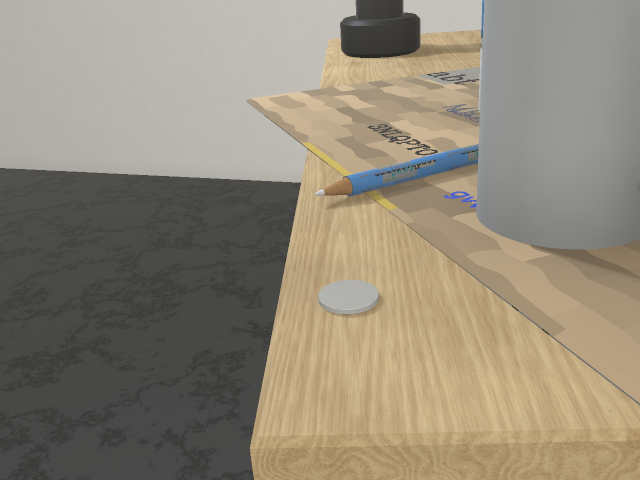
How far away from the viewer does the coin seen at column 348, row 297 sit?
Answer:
21.5 cm.
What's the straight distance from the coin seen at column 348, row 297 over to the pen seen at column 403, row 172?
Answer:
11.1 cm.
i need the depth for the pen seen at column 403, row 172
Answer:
31.0 cm.
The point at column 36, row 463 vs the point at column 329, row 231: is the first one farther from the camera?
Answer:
Yes.
